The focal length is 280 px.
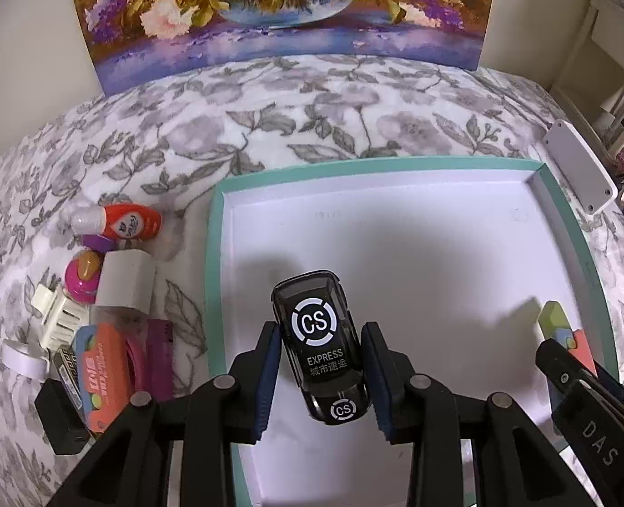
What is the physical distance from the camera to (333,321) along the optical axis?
105 mm

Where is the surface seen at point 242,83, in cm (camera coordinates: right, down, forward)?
(-8.3, -20.1, 28.1)

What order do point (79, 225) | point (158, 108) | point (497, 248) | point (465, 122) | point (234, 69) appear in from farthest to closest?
point (234, 69) → point (158, 108) → point (465, 122) → point (497, 248) → point (79, 225)

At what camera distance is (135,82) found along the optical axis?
30.8 centimetres

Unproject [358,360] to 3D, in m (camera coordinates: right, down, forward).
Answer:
(0.018, 0.042, 0.103)

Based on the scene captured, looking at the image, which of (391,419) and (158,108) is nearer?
(391,419)

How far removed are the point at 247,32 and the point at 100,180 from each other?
0.258m

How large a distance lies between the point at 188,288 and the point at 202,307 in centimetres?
1.8

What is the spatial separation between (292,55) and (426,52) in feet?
0.614

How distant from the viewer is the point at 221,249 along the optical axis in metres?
0.175

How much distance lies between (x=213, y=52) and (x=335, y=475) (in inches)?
18.41

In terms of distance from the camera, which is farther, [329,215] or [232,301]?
[329,215]

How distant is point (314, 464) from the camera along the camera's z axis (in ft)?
0.429

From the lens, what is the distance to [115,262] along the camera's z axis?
0.162m

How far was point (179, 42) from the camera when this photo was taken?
0.272 metres

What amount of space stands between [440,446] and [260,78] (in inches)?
14.06

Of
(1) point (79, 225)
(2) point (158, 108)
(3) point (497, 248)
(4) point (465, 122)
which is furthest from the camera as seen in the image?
(2) point (158, 108)

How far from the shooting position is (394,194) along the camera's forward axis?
0.665 ft

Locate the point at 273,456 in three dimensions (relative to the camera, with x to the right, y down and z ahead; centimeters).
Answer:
(-2.4, 12.1, 13.3)

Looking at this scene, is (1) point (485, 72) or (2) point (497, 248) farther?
(1) point (485, 72)

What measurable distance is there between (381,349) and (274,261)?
109mm

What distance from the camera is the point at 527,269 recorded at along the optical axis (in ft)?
0.574

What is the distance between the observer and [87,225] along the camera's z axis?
13.9cm
